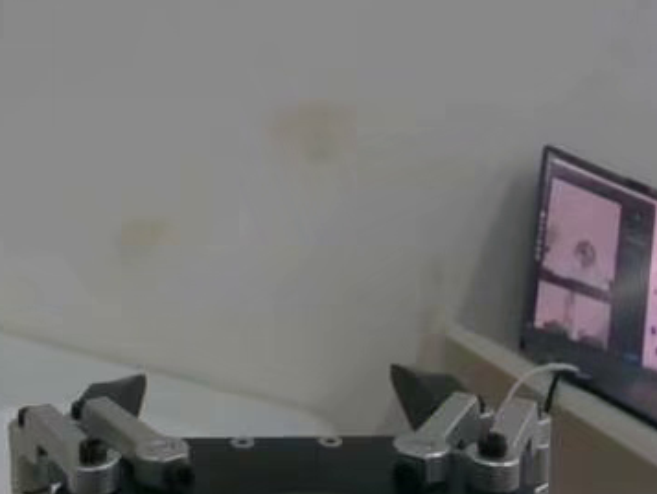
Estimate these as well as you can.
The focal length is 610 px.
1. Judging from the image, how far is the laptop near (645, 294) from pixel (435, 146)?
12.6 inches
2. Identify whichever of pixel (573, 485) and pixel (435, 146) lies farther from the camera.
Pixel (435, 146)
3. depth from camera for the laptop near (645, 294)
31.9 inches
4. what's the real distance pixel (361, 93) to pixel (573, 485)
18.0 inches
5. Checking: how far is pixel (611, 93) from my camera right now?
33.0 inches
6. Estimate the camera's range to pixel (654, 369).
31.2 inches
